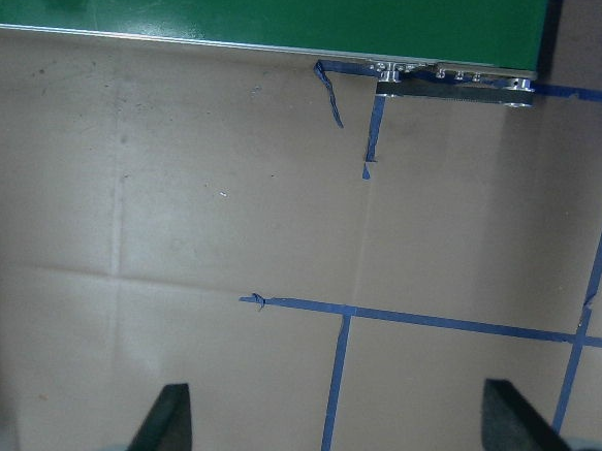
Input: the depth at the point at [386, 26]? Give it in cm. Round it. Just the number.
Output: 38
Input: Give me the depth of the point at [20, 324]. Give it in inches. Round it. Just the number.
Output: 21
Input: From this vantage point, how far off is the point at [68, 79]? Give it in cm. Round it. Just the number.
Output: 47
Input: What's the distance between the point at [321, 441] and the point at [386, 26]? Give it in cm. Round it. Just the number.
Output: 43
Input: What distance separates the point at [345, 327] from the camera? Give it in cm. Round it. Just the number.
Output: 50
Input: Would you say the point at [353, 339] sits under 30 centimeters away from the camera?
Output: No.
